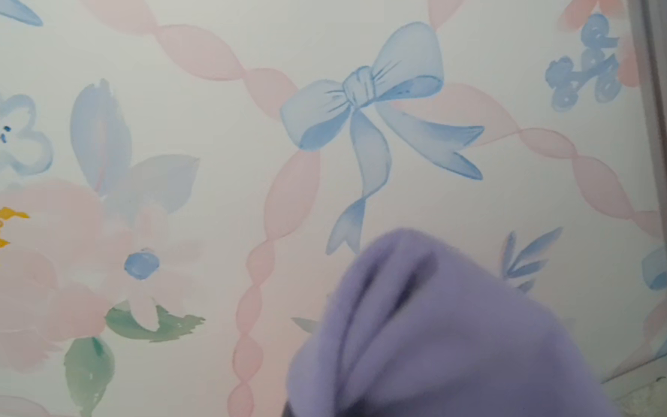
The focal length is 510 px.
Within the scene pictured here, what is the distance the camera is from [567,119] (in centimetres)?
45.2

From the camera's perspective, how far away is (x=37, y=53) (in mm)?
369

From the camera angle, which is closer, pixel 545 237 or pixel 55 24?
pixel 55 24

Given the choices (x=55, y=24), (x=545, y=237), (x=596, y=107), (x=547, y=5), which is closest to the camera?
(x=55, y=24)

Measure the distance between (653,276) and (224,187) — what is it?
448 mm

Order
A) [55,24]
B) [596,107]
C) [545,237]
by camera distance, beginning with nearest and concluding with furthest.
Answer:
[55,24]
[596,107]
[545,237]

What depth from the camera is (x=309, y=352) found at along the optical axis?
10.1 cm

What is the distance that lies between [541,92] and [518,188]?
0.088 metres

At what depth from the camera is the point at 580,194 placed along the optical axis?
488 mm

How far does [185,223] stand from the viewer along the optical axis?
1.467 feet

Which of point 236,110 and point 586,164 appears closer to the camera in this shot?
point 236,110

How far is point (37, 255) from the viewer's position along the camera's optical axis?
0.441 meters

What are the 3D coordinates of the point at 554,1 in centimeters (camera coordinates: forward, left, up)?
(40.2, -18.2, 16.2)

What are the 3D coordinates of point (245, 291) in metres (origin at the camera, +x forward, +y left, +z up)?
(0.486, 0.083, -0.070)

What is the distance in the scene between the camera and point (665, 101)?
42.3 centimetres

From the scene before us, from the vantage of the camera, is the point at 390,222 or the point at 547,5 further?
the point at 390,222

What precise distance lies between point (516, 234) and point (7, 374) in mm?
496

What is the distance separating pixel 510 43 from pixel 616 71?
104mm

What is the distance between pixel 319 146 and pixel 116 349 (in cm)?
26.4

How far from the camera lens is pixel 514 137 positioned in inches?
17.82

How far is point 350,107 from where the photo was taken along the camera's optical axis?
42.0 cm

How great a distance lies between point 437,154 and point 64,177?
31.7cm

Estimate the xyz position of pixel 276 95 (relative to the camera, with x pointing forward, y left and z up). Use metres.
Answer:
(0.407, 0.049, 0.089)
